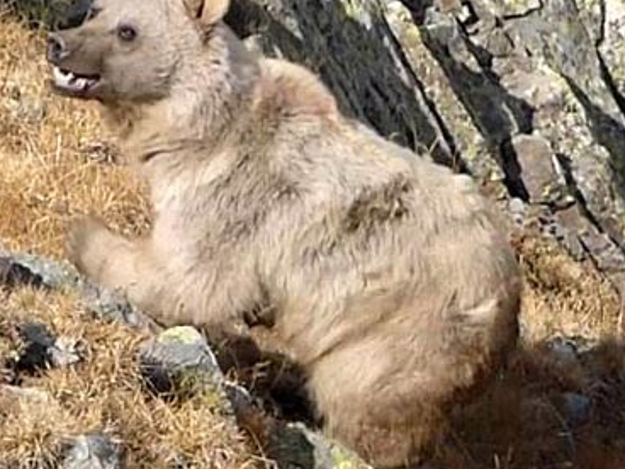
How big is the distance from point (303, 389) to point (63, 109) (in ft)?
15.3

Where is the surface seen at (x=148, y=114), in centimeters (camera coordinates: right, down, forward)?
(-72, -53, 811)

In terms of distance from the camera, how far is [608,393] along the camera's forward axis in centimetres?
1194

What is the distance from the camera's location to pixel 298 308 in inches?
312

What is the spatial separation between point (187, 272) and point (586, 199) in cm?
1223

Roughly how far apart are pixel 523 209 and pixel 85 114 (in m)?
7.13

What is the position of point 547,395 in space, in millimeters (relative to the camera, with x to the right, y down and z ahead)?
(1451, 990, 11207)

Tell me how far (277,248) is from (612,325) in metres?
7.57

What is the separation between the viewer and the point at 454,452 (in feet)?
30.6

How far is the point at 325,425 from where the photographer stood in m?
7.93

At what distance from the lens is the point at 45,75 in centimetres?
1298

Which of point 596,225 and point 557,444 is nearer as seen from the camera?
point 557,444

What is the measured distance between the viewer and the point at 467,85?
20.7m

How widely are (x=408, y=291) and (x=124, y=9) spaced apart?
5.93 feet

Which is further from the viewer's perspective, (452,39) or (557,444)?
(452,39)

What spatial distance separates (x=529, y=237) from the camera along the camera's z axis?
17.0 metres

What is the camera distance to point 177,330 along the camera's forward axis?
7219 mm

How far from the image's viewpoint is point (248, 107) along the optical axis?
8124 millimetres

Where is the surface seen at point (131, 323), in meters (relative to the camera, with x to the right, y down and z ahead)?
(-0.73, 0.36, 7.40)

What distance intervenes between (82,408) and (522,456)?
426cm

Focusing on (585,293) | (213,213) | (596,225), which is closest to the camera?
(213,213)

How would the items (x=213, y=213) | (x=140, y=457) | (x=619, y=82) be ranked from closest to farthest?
1. (x=140, y=457)
2. (x=213, y=213)
3. (x=619, y=82)

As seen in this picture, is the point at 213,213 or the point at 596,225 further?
the point at 596,225
